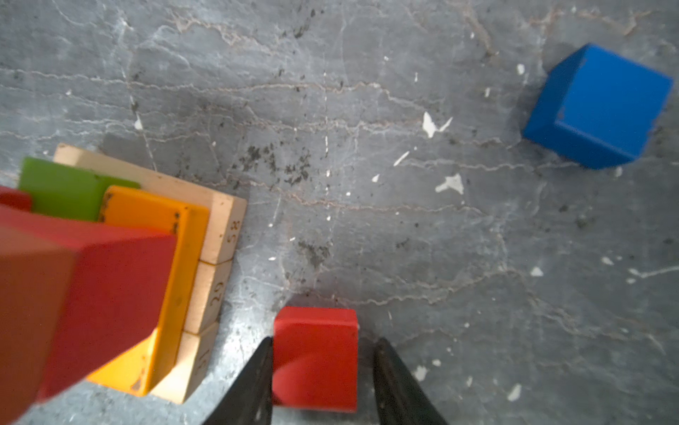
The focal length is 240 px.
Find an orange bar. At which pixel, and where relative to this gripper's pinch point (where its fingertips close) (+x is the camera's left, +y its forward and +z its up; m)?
(176,258), offset (0.046, -0.019, 0.037)

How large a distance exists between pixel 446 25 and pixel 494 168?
5.9 centimetres

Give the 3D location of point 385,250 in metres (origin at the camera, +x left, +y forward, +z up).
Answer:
(-0.025, 0.098, -0.014)

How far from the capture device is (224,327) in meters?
0.101

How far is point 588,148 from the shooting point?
8.5 centimetres

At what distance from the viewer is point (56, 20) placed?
0.111 m

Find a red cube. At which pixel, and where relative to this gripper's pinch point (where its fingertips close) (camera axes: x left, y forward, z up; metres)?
(315, 358), offset (0.002, -0.012, 0.003)

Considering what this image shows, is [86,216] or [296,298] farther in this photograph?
[296,298]

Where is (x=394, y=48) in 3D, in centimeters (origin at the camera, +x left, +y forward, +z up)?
(-3.0, 10.1, 6.5)

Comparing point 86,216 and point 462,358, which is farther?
point 462,358

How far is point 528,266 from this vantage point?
0.095 m

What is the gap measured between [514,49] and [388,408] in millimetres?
137

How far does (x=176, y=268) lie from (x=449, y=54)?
0.129 metres

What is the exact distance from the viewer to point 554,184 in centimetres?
9.5

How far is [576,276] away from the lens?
3.68 inches

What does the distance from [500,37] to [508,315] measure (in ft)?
0.348

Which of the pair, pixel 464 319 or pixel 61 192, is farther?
pixel 464 319

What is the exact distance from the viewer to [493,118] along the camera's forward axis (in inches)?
3.83

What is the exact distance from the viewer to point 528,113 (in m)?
0.096
